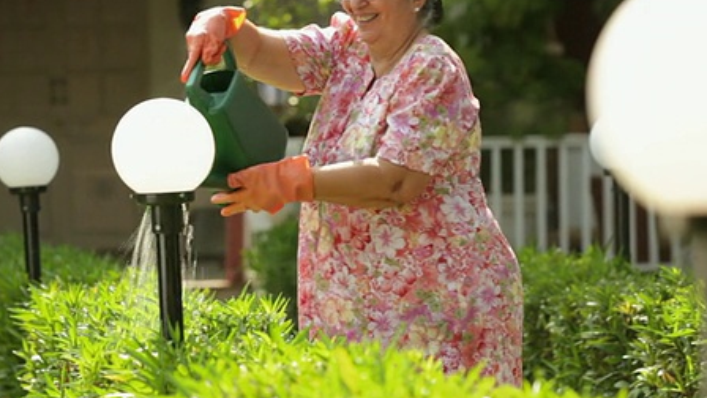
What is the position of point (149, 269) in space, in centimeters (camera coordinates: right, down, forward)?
(-55, 19, 680)

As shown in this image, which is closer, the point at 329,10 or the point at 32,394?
the point at 32,394

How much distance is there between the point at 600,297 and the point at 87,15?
12916mm

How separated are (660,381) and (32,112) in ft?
45.1

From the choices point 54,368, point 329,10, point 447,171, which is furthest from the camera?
point 329,10

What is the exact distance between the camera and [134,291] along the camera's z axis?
21.4ft

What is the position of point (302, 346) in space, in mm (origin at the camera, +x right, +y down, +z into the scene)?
(-94, 270, 4609)

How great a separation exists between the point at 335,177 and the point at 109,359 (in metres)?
0.93

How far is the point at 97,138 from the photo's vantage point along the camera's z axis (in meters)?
20.2

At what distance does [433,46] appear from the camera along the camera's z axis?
538 centimetres

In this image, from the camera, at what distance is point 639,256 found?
16.1 m

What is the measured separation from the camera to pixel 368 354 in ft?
13.2

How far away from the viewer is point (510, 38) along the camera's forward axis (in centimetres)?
1562

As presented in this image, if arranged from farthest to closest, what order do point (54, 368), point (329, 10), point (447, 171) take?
point (329, 10) → point (54, 368) → point (447, 171)

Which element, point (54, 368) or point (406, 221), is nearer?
point (406, 221)

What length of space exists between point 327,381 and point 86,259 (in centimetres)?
627

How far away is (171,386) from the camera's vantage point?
15.6 ft

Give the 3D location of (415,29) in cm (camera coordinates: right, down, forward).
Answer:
(14, -37, 555)

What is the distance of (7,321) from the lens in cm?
876

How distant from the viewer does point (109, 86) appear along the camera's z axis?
2018 centimetres

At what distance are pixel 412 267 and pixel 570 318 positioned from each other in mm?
2778

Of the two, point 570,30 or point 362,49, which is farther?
point 570,30

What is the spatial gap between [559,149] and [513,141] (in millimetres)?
484
